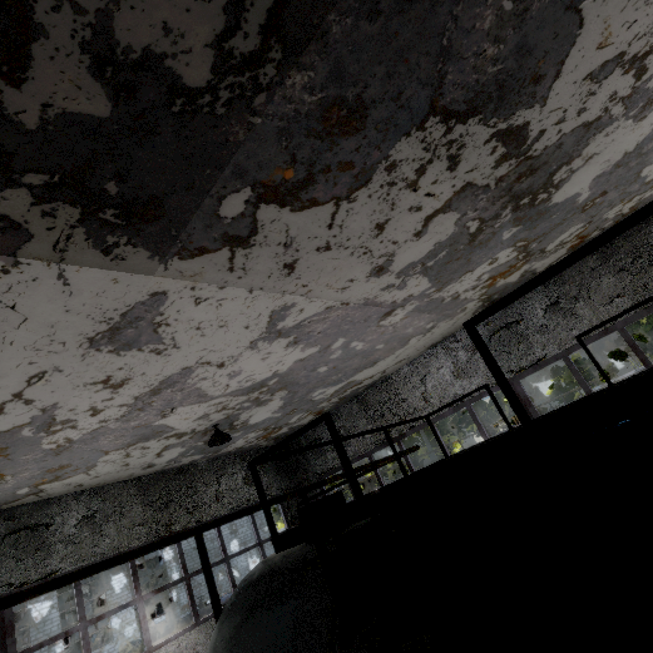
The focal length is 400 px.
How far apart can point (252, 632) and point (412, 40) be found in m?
6.10

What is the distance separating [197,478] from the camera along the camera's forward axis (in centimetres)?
1284

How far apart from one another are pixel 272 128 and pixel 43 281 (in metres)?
2.58

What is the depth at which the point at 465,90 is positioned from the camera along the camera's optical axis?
12.6 feet

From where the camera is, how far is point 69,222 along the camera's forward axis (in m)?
3.40

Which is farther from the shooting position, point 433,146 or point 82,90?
point 433,146

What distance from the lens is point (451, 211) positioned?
5.60m

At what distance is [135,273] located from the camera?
424cm

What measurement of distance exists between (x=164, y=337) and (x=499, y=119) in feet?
16.0

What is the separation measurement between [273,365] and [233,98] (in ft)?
18.6

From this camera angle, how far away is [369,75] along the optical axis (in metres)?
3.30

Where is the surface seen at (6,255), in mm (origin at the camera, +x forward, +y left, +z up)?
(3438, 2692, 597)

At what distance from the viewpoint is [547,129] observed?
4.84 meters

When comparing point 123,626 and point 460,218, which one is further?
point 123,626

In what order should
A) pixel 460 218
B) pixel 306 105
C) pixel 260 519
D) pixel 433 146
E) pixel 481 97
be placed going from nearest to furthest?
1. pixel 306 105
2. pixel 481 97
3. pixel 433 146
4. pixel 460 218
5. pixel 260 519

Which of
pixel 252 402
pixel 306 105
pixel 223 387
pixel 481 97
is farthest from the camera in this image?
pixel 252 402

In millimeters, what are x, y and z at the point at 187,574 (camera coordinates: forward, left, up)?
(11135, 3917, -7017)

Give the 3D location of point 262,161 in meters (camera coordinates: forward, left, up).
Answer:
(3.62, 0.56, 1.46)

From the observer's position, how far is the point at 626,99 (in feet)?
16.2

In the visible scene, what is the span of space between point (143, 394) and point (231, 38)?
18.9 ft

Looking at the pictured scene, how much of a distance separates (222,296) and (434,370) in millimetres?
8181

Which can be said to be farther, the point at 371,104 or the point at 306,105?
the point at 371,104

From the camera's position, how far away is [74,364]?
526 cm
